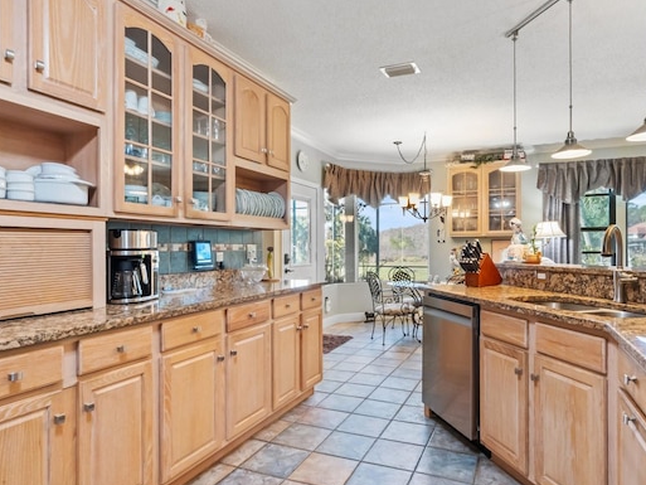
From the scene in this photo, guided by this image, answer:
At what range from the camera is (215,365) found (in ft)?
7.44

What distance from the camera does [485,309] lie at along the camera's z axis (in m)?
2.26

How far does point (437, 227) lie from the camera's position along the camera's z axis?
6.57 m

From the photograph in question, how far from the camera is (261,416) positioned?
2.65 m

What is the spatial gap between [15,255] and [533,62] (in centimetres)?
351

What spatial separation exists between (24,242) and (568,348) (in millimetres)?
2266

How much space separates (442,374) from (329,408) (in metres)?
0.93

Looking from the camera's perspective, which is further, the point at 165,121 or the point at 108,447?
the point at 165,121

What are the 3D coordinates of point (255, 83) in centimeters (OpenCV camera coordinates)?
(-49, -117, 309)

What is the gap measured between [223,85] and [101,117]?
100 cm

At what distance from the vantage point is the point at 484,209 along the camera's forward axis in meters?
5.96

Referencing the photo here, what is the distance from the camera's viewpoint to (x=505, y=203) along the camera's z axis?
19.3ft

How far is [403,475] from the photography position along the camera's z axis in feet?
7.17

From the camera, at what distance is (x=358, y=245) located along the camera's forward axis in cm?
663

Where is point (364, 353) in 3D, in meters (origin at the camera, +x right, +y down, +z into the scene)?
(0.47, 1.23, 4.59)

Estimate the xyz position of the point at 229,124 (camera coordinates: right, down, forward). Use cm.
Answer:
(-62, -80, 286)

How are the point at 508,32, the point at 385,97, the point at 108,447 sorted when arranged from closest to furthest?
the point at 108,447 → the point at 508,32 → the point at 385,97

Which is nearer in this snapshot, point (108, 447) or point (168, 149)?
point (108, 447)

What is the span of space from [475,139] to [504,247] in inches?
66.3

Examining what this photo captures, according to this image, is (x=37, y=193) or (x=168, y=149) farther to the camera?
(x=168, y=149)

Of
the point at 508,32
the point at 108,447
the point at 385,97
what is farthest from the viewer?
the point at 385,97

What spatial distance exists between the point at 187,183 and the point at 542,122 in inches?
165

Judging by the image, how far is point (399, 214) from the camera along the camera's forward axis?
267 inches
